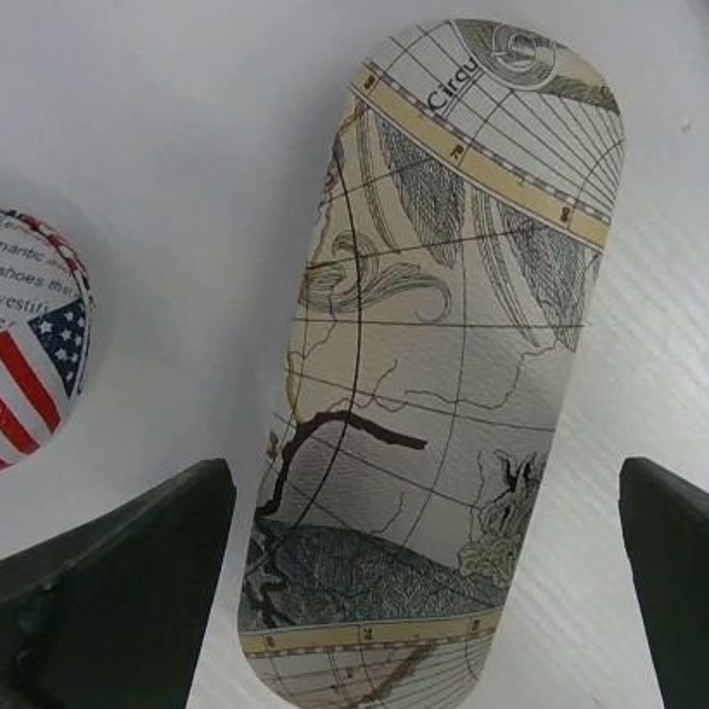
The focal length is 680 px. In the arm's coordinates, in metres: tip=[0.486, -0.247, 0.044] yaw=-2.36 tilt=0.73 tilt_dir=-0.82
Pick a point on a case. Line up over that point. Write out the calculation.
Case: at (440, 365)
Spot straight below the gripper: (421, 467)
Error right in the picture ≈ 0.003 m
Error up in the picture ≈ 0.025 m
Picture right, in the arm's axes = (cos(yaw), sin(yaw)) = (cos(-2.36), sin(-2.36)) = (-0.710, -0.704)
Picture up, in the arm's axes = (-sin(yaw), cos(yaw)) = (0.704, -0.710)
Move = error right · picture right + error up · picture up = 0.003 · (-0.710, -0.704) + 0.025 · (0.704, -0.710) = (0.015, -0.020) m
New position = tip + move = (0.486, -0.247) + (0.015, -0.020) = (0.501, -0.267) m
Length of the move = √(0.015² + (-0.020)²) = 0.025 m
Lined up already (within 0.02 m)? 0.025 ≥ 0.02, so no
